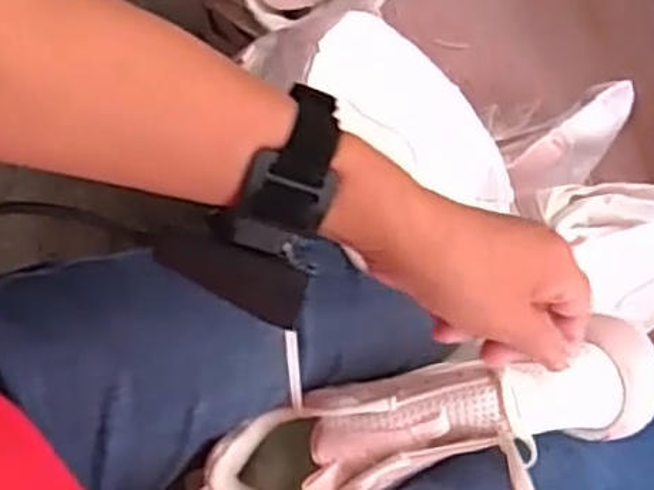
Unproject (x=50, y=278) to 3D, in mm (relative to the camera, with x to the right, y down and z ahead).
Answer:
(-150, 18, 494)

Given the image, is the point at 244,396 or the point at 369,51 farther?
the point at 369,51

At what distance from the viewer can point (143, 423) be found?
470 millimetres

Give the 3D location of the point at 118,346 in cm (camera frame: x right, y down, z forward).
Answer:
(-10.6, 5.2, 46.2)

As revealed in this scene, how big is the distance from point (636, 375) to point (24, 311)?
329 millimetres

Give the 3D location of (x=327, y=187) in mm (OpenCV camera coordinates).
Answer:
(0, -23, 347)

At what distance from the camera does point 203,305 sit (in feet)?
1.54

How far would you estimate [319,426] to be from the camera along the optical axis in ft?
1.57

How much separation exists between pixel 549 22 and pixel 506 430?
2.135ft

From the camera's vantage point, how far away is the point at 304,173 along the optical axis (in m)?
0.34

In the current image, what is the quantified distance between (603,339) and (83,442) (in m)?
0.28

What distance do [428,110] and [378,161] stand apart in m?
0.30

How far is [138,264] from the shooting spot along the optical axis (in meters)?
0.49

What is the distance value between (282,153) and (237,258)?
0.201ft

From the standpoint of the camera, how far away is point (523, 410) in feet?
1.53

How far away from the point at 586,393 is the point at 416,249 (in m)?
0.16

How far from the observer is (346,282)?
490mm

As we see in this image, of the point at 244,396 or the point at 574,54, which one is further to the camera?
the point at 574,54

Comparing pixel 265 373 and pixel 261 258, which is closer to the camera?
pixel 261 258

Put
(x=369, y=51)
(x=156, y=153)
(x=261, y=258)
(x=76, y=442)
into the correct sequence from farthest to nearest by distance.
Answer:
(x=369, y=51)
(x=76, y=442)
(x=261, y=258)
(x=156, y=153)

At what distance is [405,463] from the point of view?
46.5 cm

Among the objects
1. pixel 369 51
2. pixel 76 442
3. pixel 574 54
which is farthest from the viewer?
pixel 574 54

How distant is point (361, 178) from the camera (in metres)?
0.35
